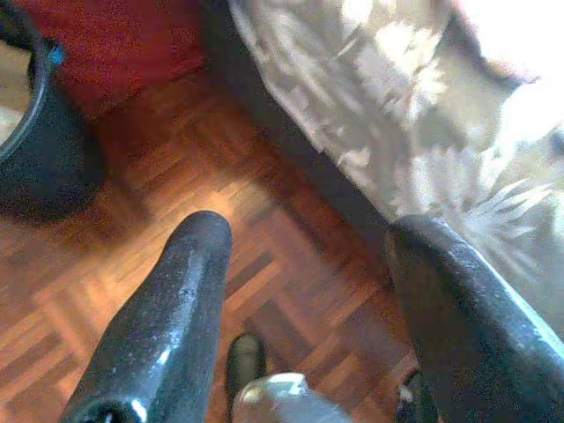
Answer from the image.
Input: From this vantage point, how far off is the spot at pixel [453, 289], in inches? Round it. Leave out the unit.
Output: 3
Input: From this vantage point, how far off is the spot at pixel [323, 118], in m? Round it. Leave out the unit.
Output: 0.49
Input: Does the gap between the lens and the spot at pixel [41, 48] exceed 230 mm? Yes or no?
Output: Yes.
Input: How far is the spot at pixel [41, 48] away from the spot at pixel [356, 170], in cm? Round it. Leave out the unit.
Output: 42
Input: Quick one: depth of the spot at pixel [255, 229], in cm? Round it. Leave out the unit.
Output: 70
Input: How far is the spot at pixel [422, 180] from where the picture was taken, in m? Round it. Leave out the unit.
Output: 0.41
